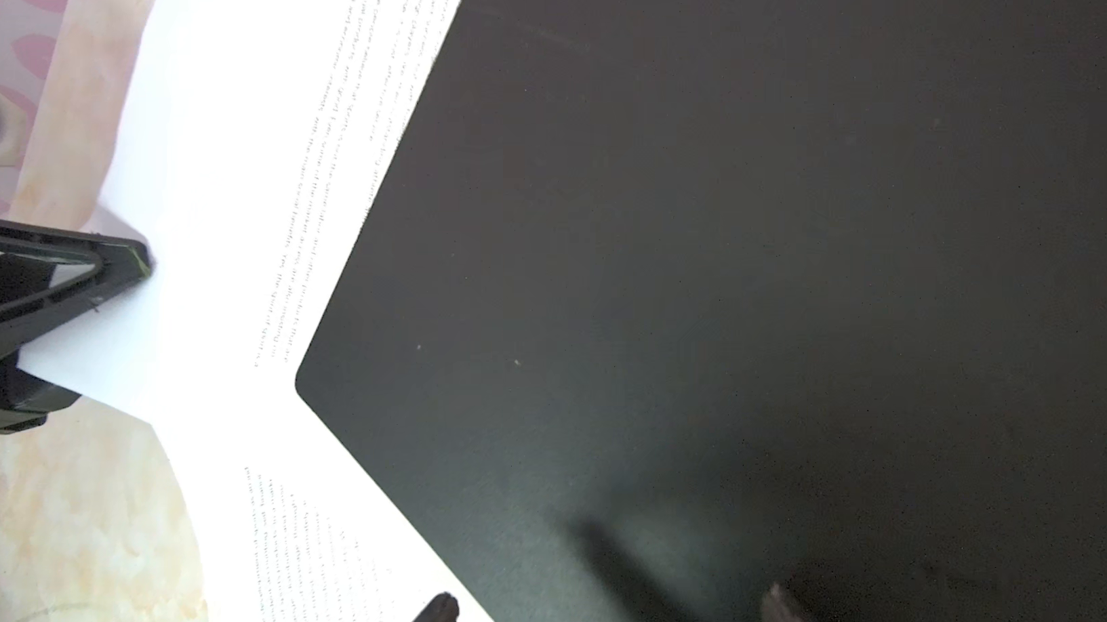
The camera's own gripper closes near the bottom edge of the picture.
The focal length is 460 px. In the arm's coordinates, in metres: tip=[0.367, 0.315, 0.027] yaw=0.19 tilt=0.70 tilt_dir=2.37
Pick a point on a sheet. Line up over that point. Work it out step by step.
Sheet: pixel (288, 47)
Spot straight below the gripper: (630, 590)
Gap right in the picture ≈ -0.151 m
Gap up in the picture ≈ 0.180 m
Picture right, in the arm's axes = (cos(yaw), sin(yaw)) = (cos(0.19), sin(0.19)) = (0.982, 0.189)
Picture up, in the arm's axes = (-sin(yaw), cos(yaw)) = (-0.189, 0.982)
Move = gap right × picture right + gap up × picture up = -0.151 × (0.982, 0.189) + 0.180 × (-0.189, 0.982) = (-0.182, 0.148) m
Target = tip + move = (0.367, 0.315) + (-0.182, 0.148) = (0.185, 0.463) m
Length of the move = √((-0.182)² + 0.148²) = 0.235 m
Lined up before moving (within 0.02 m)? 0.235 ≥ 0.02, so no
